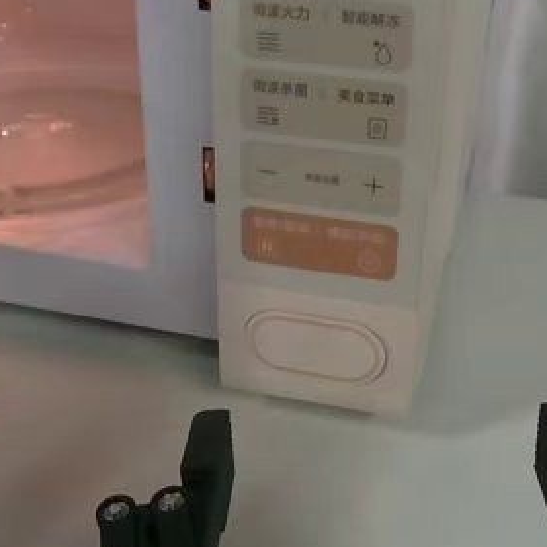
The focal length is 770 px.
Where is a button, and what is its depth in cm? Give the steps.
Pixel: (307, 348)
Endpoints: (247, 336), (386, 356)
Apparent size = √((386 − 247)² + (356 − 336)²) = 140 px
True size ≈ 5.6 cm
Distance = focal length × true size / apparent size = 770 × 5.6 / 140 = 30.8 cm
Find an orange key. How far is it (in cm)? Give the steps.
Pixel: (315, 247)
Endpoints: (241, 232), (396, 255)
Apparent size = √((396 − 241)² + (255 − 232)²) = 157 px
True size ≈ 5.9 cm
Distance = focal length × true size / apparent size = 770 × 5.9 / 157 = 28.9 cm
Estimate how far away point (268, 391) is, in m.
0.320
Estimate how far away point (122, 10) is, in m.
0.587
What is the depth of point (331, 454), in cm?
30.9
